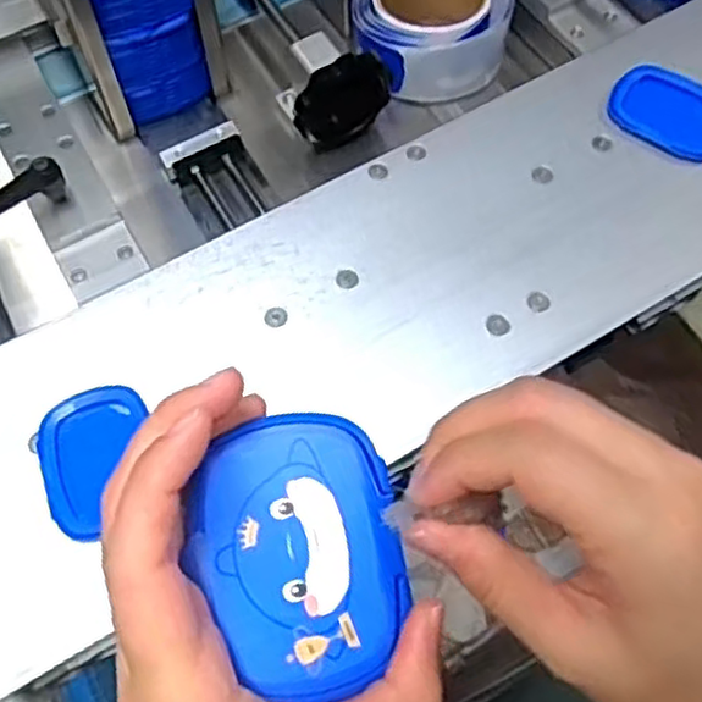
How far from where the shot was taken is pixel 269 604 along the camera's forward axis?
0.251 meters

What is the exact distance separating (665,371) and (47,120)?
92.4 centimetres

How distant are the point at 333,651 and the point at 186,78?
1.513ft

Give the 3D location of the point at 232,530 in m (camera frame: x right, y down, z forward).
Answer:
(-0.036, 0.054, 0.256)

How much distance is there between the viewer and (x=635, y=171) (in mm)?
535

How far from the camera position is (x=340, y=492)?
25.8 centimetres

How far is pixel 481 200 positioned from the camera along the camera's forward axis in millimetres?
530

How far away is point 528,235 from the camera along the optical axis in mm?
519

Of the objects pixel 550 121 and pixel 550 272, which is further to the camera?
pixel 550 121

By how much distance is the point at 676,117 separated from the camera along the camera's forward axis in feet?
1.796

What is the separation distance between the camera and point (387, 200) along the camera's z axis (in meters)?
0.528

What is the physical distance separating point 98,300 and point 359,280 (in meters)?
0.160

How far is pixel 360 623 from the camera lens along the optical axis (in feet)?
0.819

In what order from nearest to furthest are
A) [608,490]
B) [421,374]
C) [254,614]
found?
[608,490], [254,614], [421,374]

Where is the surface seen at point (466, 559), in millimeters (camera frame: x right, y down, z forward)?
(33, 60, 248)

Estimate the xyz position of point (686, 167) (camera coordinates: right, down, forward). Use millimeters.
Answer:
(218, -119, 533)

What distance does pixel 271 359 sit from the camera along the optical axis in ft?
1.595

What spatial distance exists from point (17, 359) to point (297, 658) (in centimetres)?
30.5

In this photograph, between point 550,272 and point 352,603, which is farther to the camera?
point 550,272

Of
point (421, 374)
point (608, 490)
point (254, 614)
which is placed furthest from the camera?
point (421, 374)

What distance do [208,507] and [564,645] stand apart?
0.360 ft

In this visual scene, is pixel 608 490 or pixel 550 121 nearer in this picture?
pixel 608 490

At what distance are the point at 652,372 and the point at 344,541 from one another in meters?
1.042
